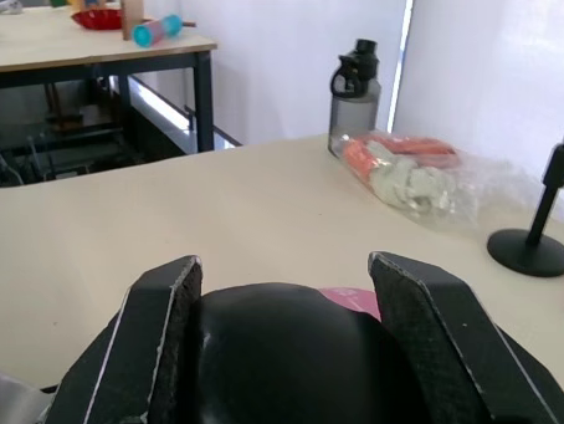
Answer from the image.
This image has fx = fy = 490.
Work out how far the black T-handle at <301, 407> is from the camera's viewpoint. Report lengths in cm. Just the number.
6.8
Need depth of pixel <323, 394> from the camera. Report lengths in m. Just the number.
0.070
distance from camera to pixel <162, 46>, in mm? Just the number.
1569
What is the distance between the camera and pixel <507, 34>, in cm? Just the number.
87.2
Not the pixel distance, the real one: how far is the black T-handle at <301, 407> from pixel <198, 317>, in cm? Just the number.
2.4
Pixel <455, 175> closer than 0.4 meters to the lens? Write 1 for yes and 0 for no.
0
